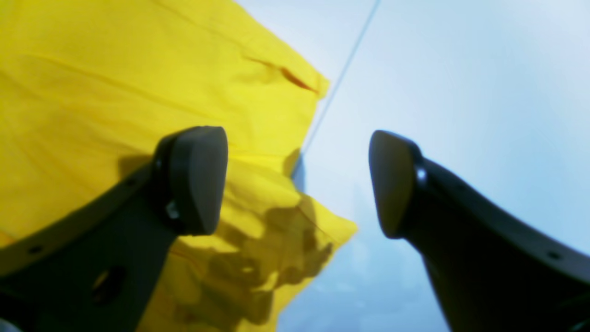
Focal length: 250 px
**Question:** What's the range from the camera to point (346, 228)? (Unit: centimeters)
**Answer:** About 20.1cm.

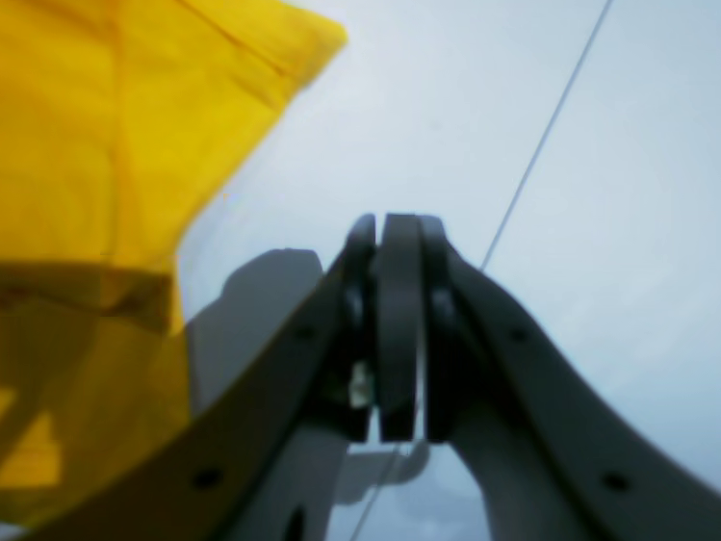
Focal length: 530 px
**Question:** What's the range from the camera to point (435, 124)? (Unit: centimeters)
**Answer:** About 18.3cm.

